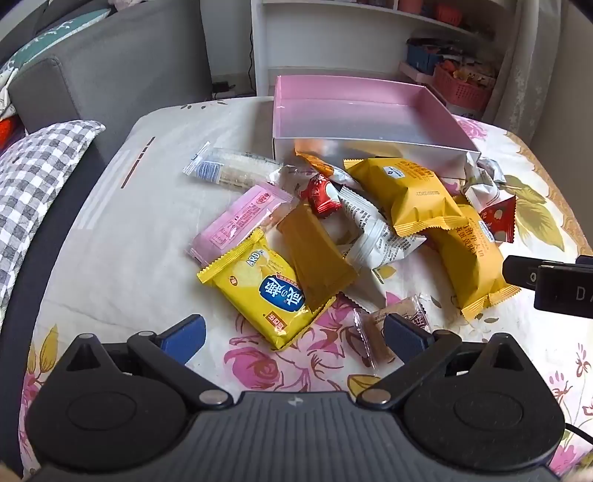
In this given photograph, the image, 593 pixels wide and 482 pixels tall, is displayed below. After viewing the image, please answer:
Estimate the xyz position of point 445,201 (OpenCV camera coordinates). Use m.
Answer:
(0.124, -0.041, 0.200)

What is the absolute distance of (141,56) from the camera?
0.45 meters

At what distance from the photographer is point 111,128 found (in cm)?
42.7

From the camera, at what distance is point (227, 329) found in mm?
203

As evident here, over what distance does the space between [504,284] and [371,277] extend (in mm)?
131

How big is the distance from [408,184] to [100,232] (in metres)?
0.32

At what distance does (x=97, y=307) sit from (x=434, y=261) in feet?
1.04

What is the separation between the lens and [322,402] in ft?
0.19

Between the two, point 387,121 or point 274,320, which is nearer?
point 274,320

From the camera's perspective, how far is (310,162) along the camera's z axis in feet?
0.80

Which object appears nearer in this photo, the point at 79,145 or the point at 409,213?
the point at 409,213

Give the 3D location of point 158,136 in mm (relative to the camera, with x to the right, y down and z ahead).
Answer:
(-203, -173, 351)

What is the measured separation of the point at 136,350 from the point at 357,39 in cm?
132.9

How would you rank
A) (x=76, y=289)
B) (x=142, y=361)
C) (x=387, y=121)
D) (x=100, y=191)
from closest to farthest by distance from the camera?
(x=142, y=361) < (x=76, y=289) < (x=100, y=191) < (x=387, y=121)

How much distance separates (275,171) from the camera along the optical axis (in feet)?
0.90

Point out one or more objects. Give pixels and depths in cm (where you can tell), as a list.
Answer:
- yellow cracker packet [259,289]: 20.0 cm
- grey sofa [111,74]: 37.4 cm
- empty pink box [370,111]: 38.5 cm
- small brown packet [374,329]: 20.2 cm
- clear packet [230,168]
- pink wafer packet [240,218]: 23.5 cm

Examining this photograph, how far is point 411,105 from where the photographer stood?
40.1 cm

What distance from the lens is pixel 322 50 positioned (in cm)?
98.5
